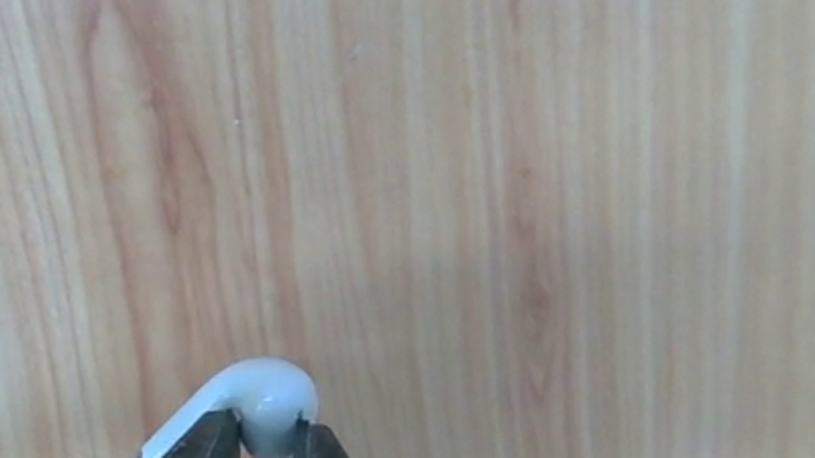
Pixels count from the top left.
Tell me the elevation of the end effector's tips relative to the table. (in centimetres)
I'd estimate 4.1 cm.
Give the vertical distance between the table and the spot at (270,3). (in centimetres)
Its height is 0.0 cm.
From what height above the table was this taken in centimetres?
It's 18.1 cm up.
